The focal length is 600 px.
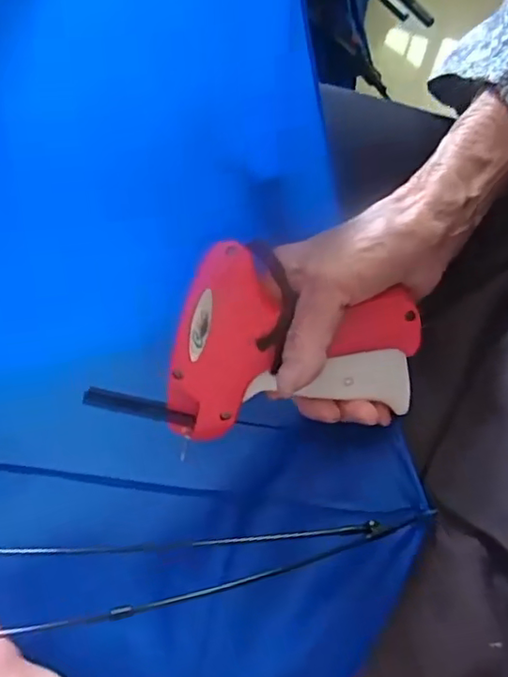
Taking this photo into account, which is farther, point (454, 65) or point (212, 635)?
point (454, 65)

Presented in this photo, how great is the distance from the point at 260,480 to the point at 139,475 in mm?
67

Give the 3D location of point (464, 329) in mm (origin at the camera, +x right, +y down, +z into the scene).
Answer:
(112, -4, 324)

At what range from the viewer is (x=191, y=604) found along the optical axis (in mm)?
285

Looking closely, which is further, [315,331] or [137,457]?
[137,457]

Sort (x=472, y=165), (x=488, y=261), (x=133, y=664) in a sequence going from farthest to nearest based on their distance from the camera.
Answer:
(x=488, y=261) → (x=472, y=165) → (x=133, y=664)

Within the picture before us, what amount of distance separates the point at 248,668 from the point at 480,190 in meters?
0.255

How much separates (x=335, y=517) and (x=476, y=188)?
0.581 ft

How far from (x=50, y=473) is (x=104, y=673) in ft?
0.360

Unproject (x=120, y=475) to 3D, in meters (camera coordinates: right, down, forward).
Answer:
(-0.074, 0.076, 0.323)

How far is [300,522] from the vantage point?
0.302 metres

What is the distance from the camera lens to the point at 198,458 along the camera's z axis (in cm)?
32.4

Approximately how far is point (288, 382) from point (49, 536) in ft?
0.506

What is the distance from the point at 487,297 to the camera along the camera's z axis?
32.4cm

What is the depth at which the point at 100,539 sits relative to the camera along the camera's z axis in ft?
1.003

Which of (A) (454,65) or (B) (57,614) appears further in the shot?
(A) (454,65)

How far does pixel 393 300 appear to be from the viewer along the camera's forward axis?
0.972 ft

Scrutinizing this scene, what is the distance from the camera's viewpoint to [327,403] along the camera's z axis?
1.002 feet

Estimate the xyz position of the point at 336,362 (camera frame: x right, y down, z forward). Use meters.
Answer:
(0.042, 0.012, 0.303)

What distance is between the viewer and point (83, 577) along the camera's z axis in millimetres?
288

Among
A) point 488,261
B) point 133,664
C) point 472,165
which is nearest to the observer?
point 133,664

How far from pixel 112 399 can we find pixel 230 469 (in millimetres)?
76

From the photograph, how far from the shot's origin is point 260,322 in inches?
11.67
